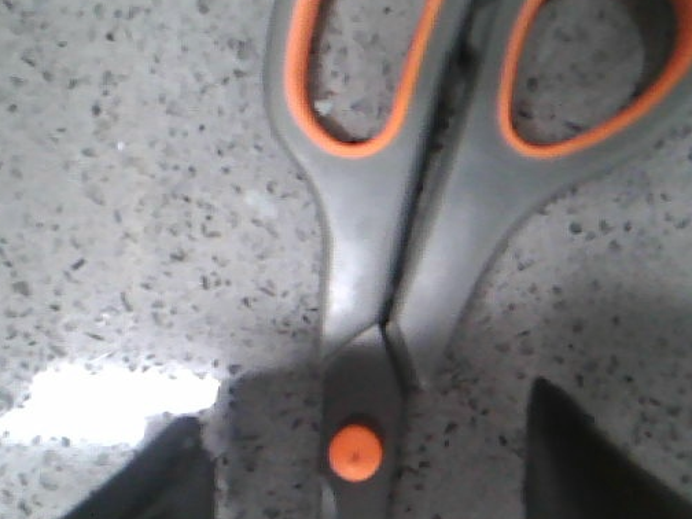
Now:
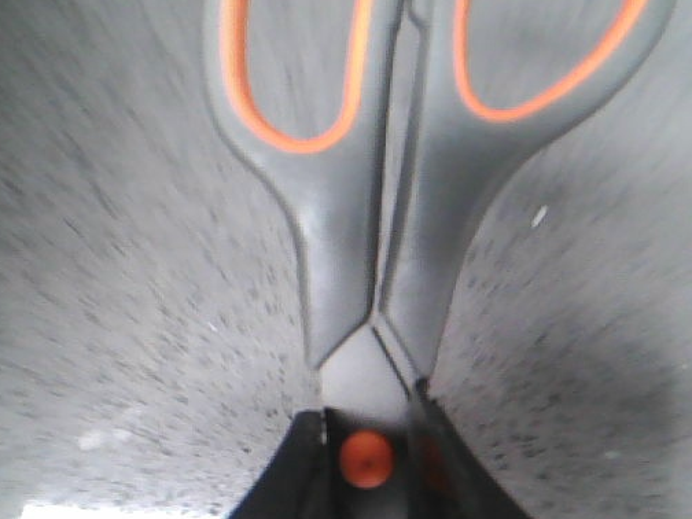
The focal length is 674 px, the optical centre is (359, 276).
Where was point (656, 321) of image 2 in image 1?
out of view
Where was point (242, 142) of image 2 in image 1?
moved
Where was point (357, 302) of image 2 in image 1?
moved
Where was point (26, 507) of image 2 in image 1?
out of view
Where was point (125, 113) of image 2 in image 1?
out of view
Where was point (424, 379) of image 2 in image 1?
moved
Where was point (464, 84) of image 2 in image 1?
moved
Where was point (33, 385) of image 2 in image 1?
out of view
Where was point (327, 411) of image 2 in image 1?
on the gripper
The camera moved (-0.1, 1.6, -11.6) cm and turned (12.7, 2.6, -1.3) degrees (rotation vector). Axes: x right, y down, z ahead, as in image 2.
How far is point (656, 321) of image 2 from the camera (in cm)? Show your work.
Same point in image 1: out of view, so can't triangulate
Depth by eye ≈ 24.8 cm
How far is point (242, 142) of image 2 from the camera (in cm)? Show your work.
Same point in image 1: it moved, so can't triangulate
Depth by eye ≈ 11.3 cm
